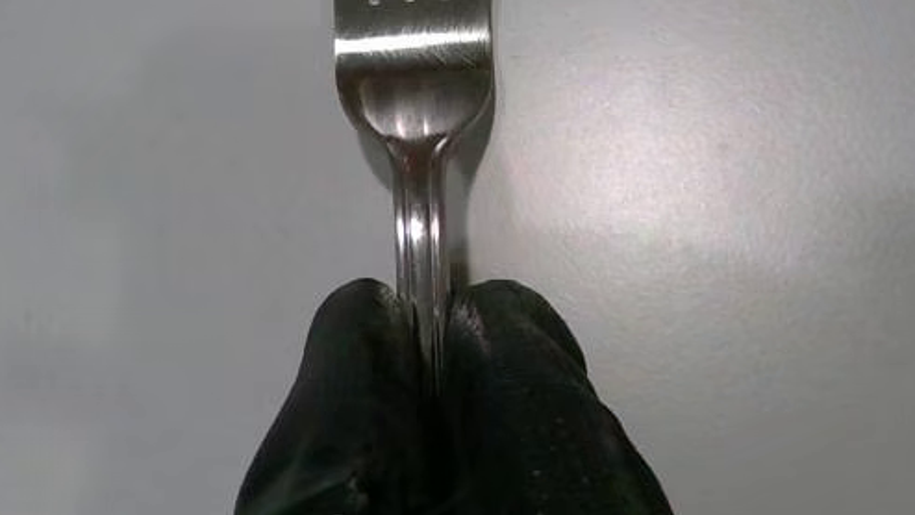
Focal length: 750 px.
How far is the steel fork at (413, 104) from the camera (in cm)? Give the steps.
Actual span ≈ 2.0 cm
Endpoints: (343, 104), (486, 104)
Apparent span = 486 − 343 = 143 px
Distance from the camera = focal length × actual span ÷ apparent span = 750 × 2.0 ÷ 143 = 10.5 cm
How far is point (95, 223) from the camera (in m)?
0.130
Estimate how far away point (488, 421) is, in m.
0.070
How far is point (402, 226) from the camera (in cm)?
10.3
